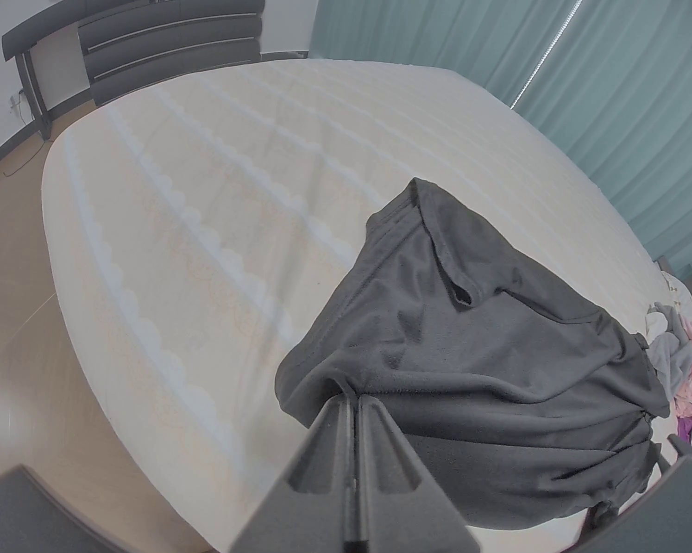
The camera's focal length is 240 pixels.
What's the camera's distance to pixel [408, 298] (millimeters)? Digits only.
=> 180
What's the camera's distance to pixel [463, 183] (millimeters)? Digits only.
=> 299
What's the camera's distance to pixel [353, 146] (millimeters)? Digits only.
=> 277
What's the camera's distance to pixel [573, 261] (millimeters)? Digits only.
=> 295
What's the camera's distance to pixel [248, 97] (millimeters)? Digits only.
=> 293
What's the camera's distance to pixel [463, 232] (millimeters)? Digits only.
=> 225
